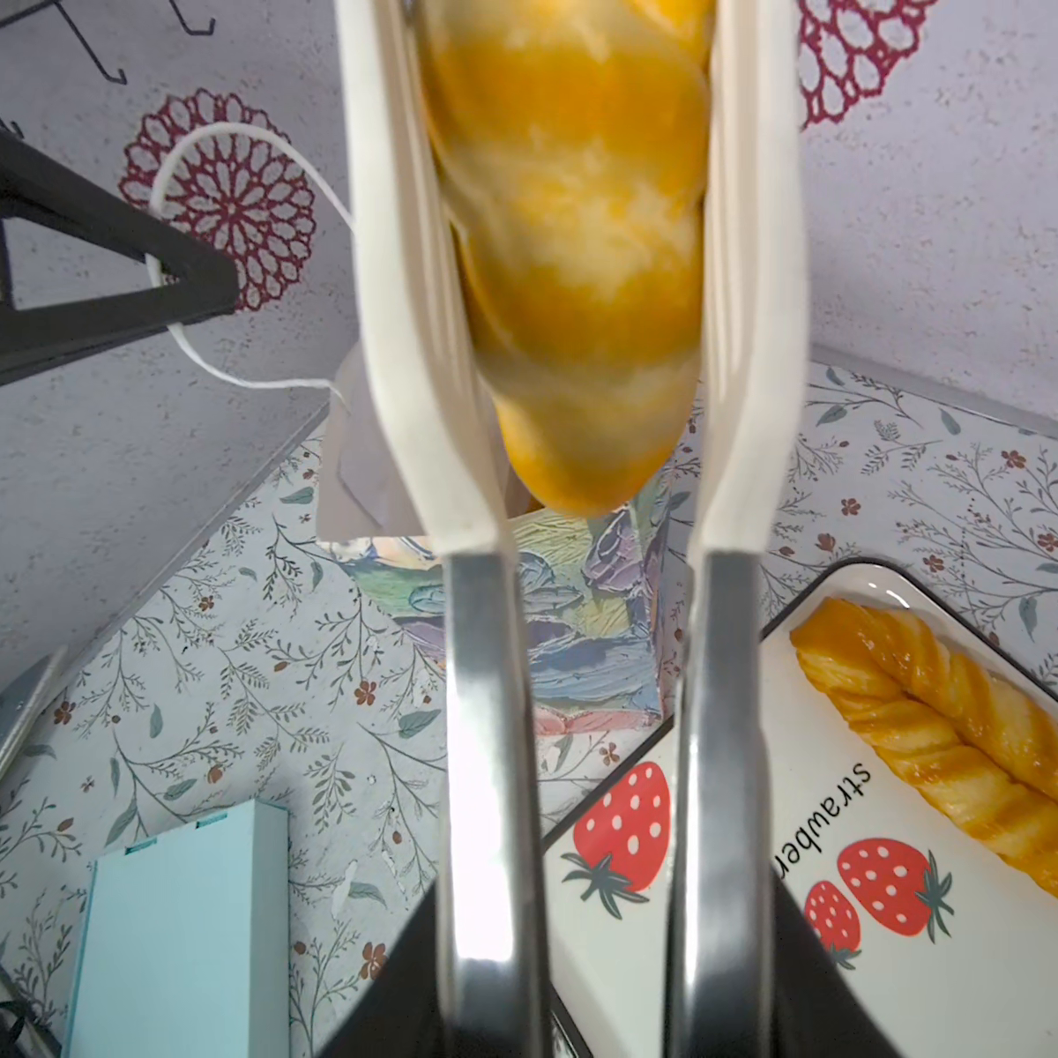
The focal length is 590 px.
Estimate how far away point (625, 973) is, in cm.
34.6
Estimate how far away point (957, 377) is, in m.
0.564
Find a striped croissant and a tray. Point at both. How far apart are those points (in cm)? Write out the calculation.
Striped croissant: pixel (1030, 791), depth ≈ 35.0 cm
Tray: pixel (1017, 975), depth ≈ 32.8 cm
Gap across the image ≈ 8.9 cm
Depth gap = 35.0 − 32.8 = 2.2 cm
Distance = √(gap across the image² + depth gap²) = √(8.9² + 2.2²) = 9.2 cm
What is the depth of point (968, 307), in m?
0.520
